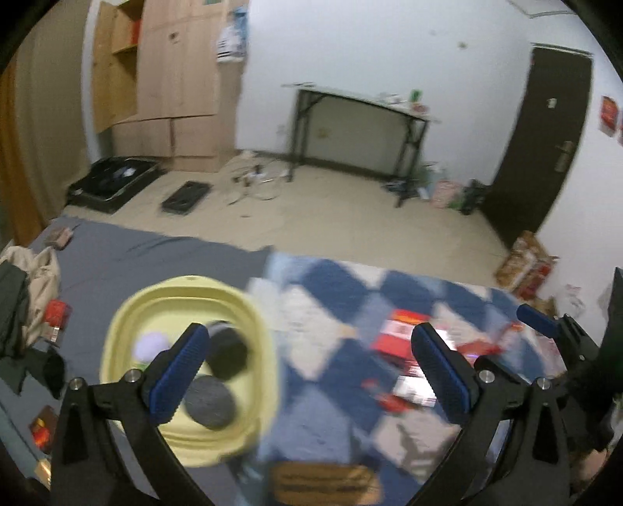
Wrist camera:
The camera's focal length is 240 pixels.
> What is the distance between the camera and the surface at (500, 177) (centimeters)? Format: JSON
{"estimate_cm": 169.9}
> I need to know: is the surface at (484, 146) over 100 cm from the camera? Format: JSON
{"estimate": true}
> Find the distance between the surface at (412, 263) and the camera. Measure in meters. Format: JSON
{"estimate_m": 1.368}
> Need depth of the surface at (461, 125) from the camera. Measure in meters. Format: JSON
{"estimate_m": 1.600}
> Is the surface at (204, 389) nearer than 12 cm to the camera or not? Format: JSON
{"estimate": false}
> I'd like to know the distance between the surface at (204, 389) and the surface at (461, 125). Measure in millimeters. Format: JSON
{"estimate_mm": 2433}
